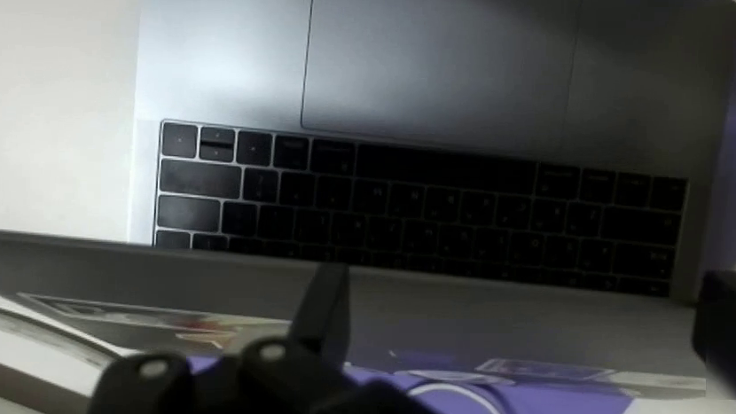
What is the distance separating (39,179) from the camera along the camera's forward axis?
1.156 feet

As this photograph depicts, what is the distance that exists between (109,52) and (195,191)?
8.4cm

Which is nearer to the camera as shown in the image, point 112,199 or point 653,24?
point 653,24

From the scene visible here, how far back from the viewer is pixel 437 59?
334mm

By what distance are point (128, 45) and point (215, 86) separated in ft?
0.16

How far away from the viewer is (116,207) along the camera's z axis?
35.3cm

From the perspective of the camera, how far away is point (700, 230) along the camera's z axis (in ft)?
1.12

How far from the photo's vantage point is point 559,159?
0.34 m

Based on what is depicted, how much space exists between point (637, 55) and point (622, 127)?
0.123 ft

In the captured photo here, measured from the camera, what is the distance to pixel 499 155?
34.0cm

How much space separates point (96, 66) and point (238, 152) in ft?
0.28

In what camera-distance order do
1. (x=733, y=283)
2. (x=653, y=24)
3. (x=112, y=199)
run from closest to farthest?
(x=733, y=283) → (x=653, y=24) → (x=112, y=199)

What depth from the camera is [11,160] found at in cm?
35.2

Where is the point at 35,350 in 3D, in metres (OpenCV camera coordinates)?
(-0.180, 0.078, 0.364)

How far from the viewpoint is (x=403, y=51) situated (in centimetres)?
33.4

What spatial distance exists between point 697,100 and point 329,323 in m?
0.28

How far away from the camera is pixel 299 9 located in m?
0.33

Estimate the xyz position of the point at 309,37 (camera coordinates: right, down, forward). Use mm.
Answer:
(-29, -86, 335)

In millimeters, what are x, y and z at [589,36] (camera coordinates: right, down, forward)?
(115, -88, 332)

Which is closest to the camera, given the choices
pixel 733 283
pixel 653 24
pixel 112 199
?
pixel 733 283

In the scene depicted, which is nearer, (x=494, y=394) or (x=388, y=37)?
(x=388, y=37)

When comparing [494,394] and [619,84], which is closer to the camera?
[619,84]

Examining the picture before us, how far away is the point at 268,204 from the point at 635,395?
0.23 meters
